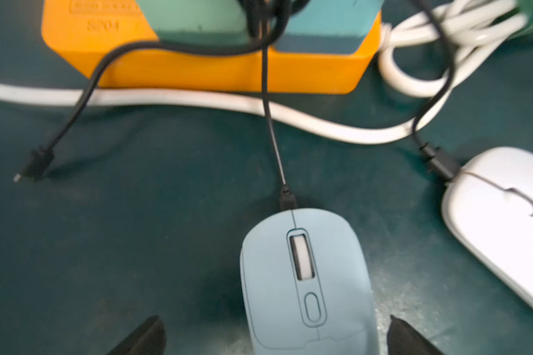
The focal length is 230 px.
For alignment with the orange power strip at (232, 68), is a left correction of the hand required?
Yes

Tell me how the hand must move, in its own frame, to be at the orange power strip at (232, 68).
Left by 20 mm, up by 91 mm, forward by 68 mm

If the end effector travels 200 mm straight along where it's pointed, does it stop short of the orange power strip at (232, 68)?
No

